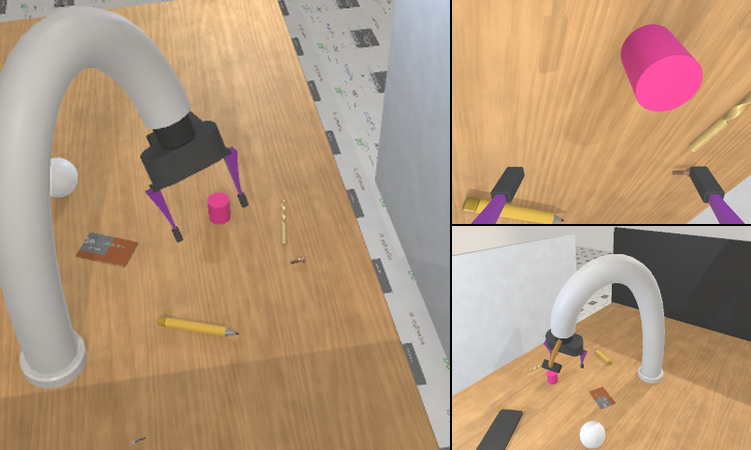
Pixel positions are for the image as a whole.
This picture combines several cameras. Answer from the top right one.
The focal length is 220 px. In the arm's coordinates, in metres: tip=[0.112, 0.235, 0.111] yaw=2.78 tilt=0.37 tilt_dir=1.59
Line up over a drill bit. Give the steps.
Drill bit: at (719, 125)
Spot straight below the gripper: (596, 116)
Error right in the picture ≈ 0.108 m
Error up in the picture ≈ -0.021 m
Picture right, in the arm's axes = (cos(yaw), sin(yaw)) = (cos(2.78), sin(2.78)) = (-0.935, 0.354)
Picture up, in the arm's axes = (-sin(yaw), cos(yaw)) = (-0.354, -0.935)
Move = error right · picture right + error up · picture up = 0.108 · (-0.935, 0.354) + (-0.021) · (-0.354, -0.935) = (-0.094, 0.058) m
New position = tip + move = (0.112, 0.235) + (-0.094, 0.058) = (0.018, 0.293) m
Distance to move = √((-0.094)² + 0.058²) = 0.110 m
Lined up already (within 0.02 m)? 0.110 ≥ 0.02, so no
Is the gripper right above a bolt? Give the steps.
Bolt: at (681, 172)
Spot straight below the gripper: (596, 116)
Error right in the picture ≈ 0.090 m
Error up in the picture ≈ -0.094 m
Picture right, in the arm's axes = (cos(yaw), sin(yaw)) = (cos(2.78), sin(2.78)) = (-0.935, 0.354)
Picture up, in the arm's axes = (-sin(yaw), cos(yaw)) = (-0.354, -0.935)
Move = error right · picture right + error up · picture up = 0.090 · (-0.935, 0.354) + (-0.094) · (-0.354, -0.935) = (-0.051, 0.120) m
New position = tip + move = (0.112, 0.235) + (-0.051, 0.120) = (0.061, 0.355) m
Distance to move = √((-0.051)² + 0.120²) = 0.130 m
Lined up (within 0.02 m)? 0.130 ≥ 0.02, so no
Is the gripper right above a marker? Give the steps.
Marker: at (512, 211)
Spot straight below the gripper: (596, 116)
Error right in the picture ≈ -0.099 m
Error up in the picture ≈ -0.121 m
Picture right, in the arm's axes = (cos(yaw), sin(yaw)) = (cos(2.78), sin(2.78)) = (-0.935, 0.354)
Picture up, in the arm's axes = (-sin(yaw), cos(yaw)) = (-0.354, -0.935)
Move = error right · picture right + error up · picture up = -0.099 · (-0.935, 0.354) + (-0.121) · (-0.354, -0.935) = (0.135, 0.078) m
New position = tip + move = (0.112, 0.235) + (0.135, 0.078) = (0.247, 0.313) m
Distance to move = √(0.135² + 0.078²) = 0.156 m
Lined up (within 0.02 m)? 0.156 ≥ 0.02, so no
